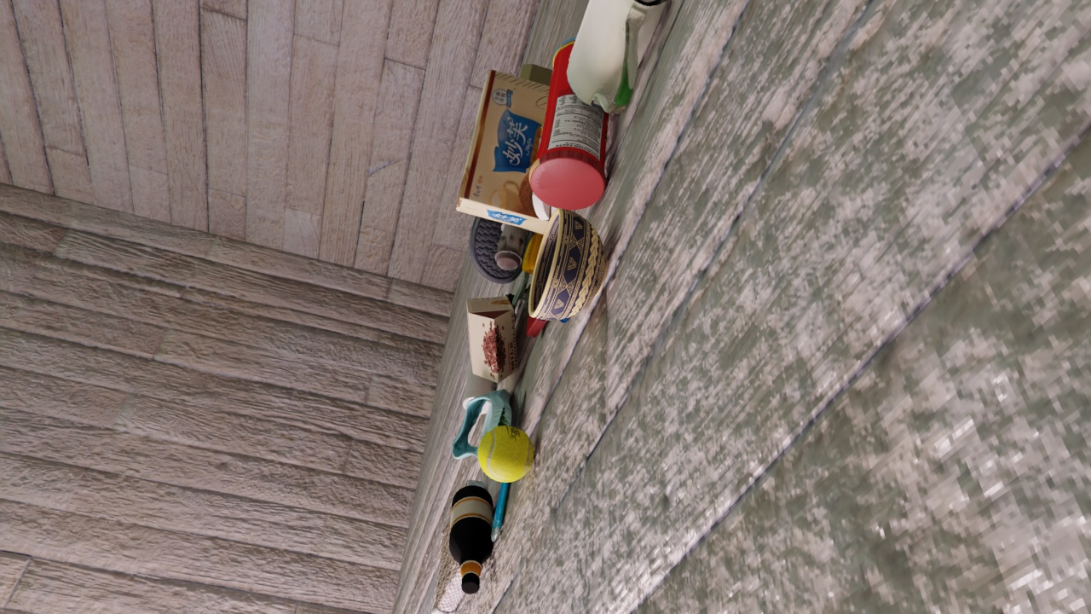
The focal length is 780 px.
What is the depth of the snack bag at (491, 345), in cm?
122.3
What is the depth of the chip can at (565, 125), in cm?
93.3
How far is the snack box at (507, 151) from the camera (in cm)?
112.5
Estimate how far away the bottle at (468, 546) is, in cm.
104.1
